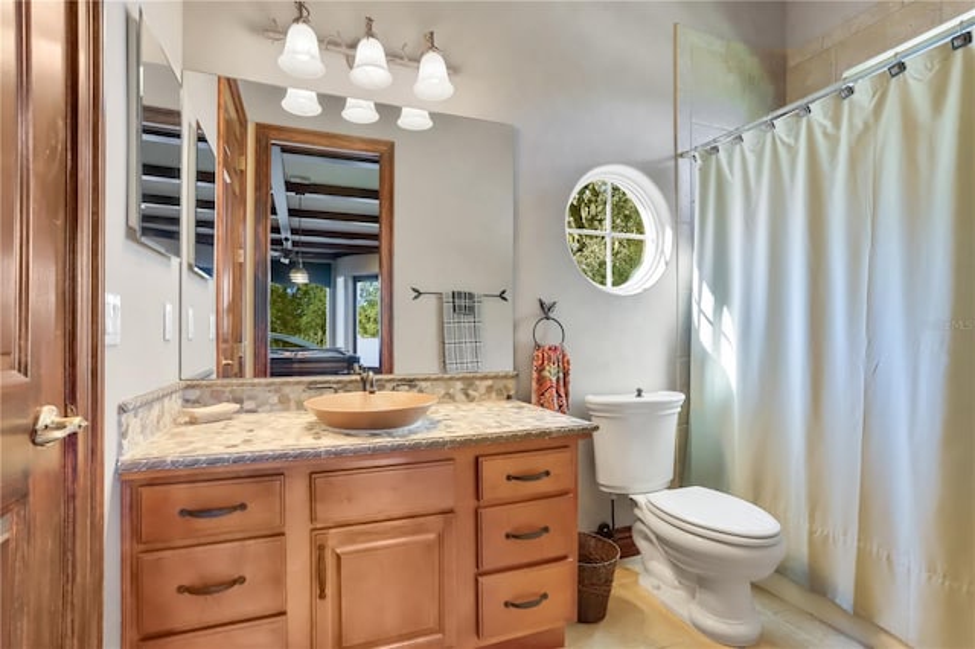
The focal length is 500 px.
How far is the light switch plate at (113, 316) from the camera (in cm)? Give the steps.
Opposite edges: (113, 293), (113, 346)
True span ≈ 12.3 cm
Span in the image = 346 - 293 = 53 px
Depth = focal length · true span / span in the image = 500 · 12.3 / 53 = 116.0 cm
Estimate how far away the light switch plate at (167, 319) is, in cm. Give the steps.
Opposite edges: (168, 302), (167, 341)
True span ≈ 12.3 cm
Span in the image = √((168 - 167)² + (341 - 302)²) = 39 px
Depth = focal length · true span / span in the image = 500 · 12.3 / 39 = 157.7 cm
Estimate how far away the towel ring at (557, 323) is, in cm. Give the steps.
Opposite edges: (550, 312), (535, 347)
True span ≈ 17.1 cm
Span in the image = √((550 - 535)² + (347 - 312)²) = 38 px
Depth = focal length · true span / span in the image = 500 · 17.1 / 38 = 225.0 cm
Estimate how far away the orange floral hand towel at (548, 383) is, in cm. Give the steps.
Opposite edges: (552, 344), (550, 410)
True span ≈ 28.3 cm
Span in the image = √((552 - 550)² + (410 - 344)²) = 66 px
Depth = focal length · true span / span in the image = 500 · 28.3 / 66 = 214.4 cm
